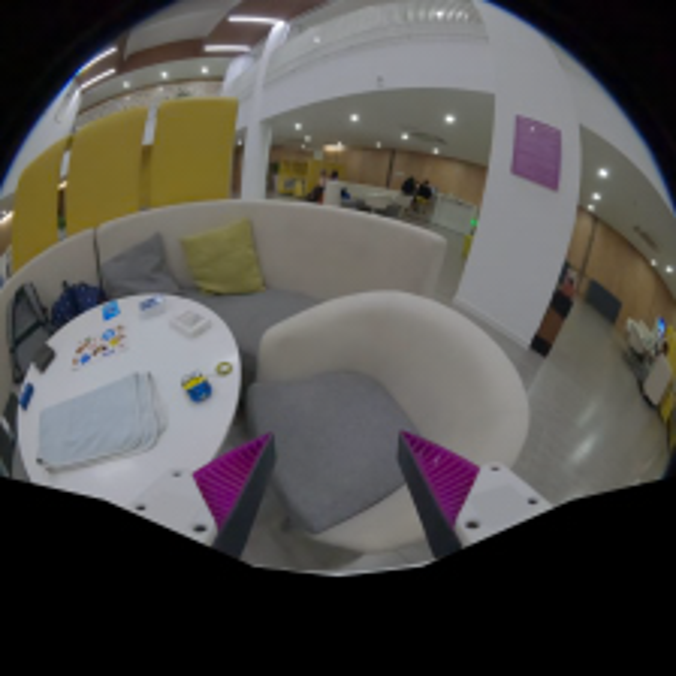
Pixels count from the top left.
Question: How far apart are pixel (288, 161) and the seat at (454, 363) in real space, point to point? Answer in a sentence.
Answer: My estimate is 945.6 cm.

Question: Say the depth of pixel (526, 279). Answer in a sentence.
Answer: I'd say 231.1 cm.

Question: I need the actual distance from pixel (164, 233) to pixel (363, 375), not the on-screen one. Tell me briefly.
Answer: Around 130.3 cm, point to point.

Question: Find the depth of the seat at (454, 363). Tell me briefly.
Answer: Roughly 68.0 cm from the viewpoint.

